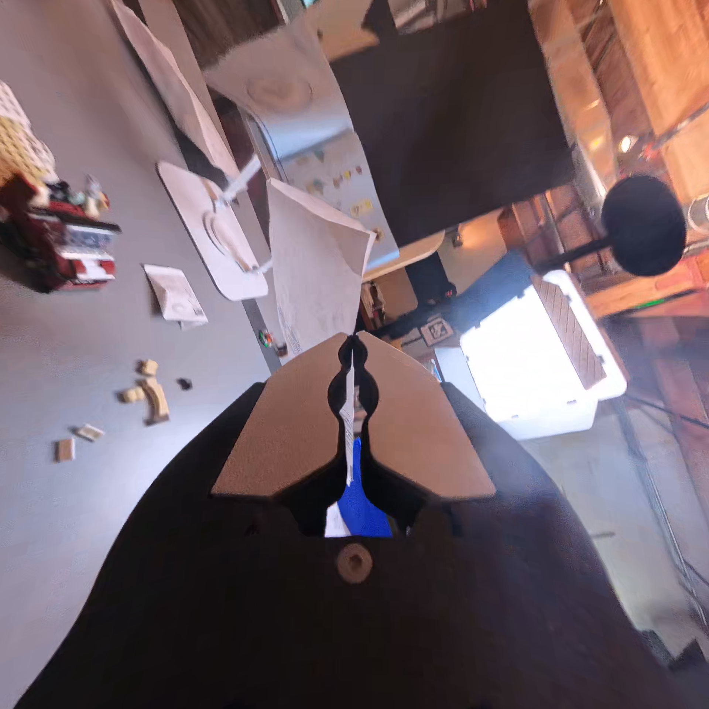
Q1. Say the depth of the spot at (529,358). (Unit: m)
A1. Depth: 0.540 meters.

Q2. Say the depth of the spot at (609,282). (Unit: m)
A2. Depth: 2.932 meters.

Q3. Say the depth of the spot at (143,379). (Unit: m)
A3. Depth: 0.311 meters.

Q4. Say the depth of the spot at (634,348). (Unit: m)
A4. Depth: 3.438 meters.

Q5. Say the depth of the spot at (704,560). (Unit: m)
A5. Depth: 3.655 meters.

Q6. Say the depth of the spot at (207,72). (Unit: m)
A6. Depth: 0.400 meters.

